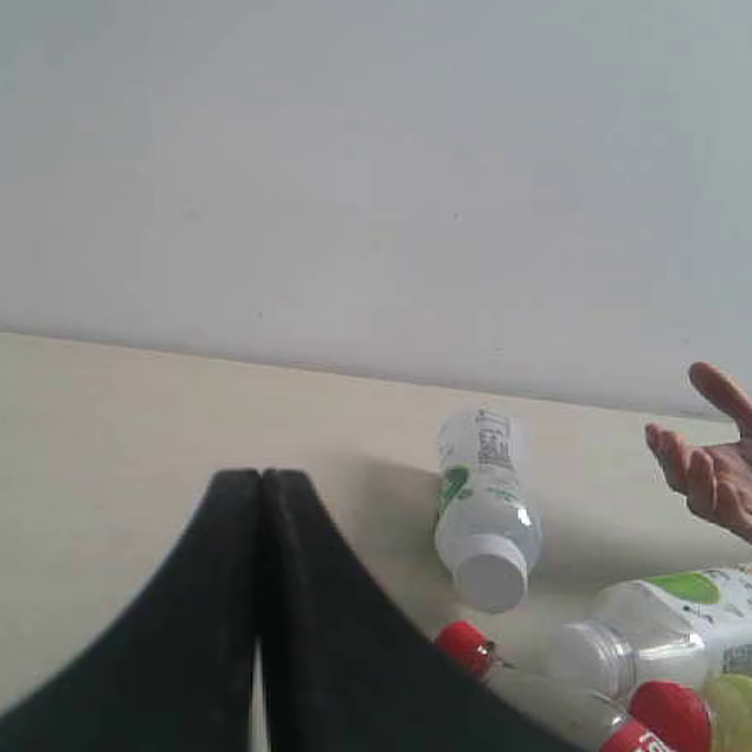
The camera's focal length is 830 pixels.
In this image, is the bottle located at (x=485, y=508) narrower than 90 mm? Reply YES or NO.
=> YES.
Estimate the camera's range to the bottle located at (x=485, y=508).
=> 46.9 cm.
